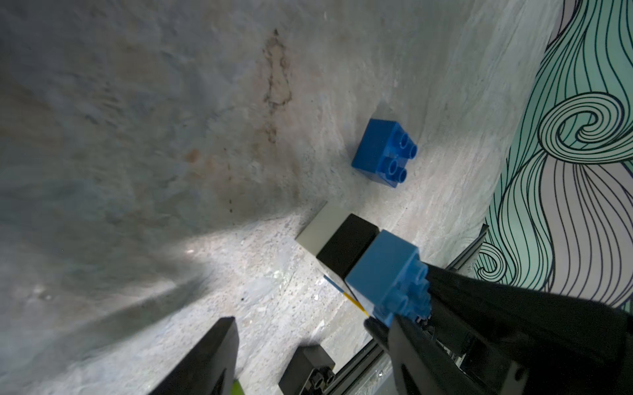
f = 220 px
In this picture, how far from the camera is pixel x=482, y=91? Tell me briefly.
0.250 m.
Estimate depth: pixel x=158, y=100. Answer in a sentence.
That's 0.073 m.
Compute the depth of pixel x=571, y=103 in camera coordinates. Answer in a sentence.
I'd say 0.414 m.
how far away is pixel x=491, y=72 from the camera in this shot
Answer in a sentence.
It's about 0.249 m away.
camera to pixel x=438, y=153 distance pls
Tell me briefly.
0.226 m.
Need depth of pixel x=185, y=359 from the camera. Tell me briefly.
Close to 0.070 m.
